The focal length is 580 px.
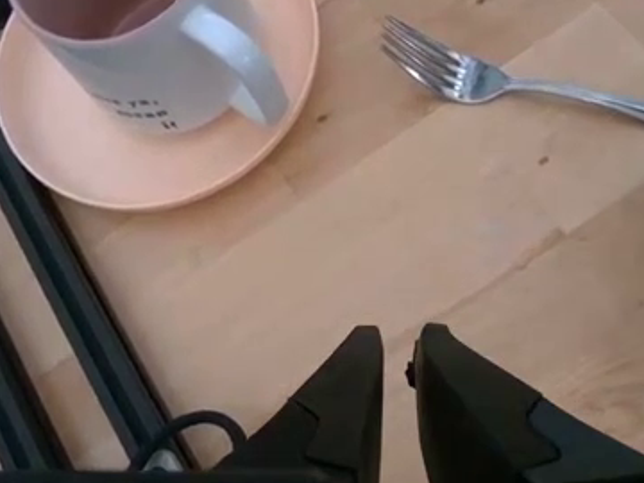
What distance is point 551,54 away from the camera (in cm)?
30.7

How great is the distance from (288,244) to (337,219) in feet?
0.09

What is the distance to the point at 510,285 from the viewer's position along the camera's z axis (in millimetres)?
278

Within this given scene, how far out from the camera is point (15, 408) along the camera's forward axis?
0.914 ft

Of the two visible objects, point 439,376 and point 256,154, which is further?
point 256,154

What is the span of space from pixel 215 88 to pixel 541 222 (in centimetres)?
17.3

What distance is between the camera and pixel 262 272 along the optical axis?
0.977ft

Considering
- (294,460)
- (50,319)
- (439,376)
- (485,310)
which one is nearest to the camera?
(294,460)

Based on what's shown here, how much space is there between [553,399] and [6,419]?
25.9 centimetres

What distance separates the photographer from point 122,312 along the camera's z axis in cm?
30.3

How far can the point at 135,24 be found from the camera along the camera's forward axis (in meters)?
0.33

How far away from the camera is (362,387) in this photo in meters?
0.08

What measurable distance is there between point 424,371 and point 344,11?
287mm

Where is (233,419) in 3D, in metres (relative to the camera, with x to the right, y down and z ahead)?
(-0.043, 0.086, 0.279)

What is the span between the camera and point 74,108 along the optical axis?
335mm

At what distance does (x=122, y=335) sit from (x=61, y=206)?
84 millimetres

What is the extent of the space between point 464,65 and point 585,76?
64 millimetres

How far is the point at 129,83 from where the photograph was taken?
0.874 ft

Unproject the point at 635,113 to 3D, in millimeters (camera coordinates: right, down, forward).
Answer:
(159, -65, 289)

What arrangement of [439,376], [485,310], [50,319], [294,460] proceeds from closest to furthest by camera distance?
1. [294,460]
2. [439,376]
3. [485,310]
4. [50,319]

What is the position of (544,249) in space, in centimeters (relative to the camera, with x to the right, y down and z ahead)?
(10.9, 0.4, 28.0)

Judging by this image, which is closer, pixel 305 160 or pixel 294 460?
pixel 294 460
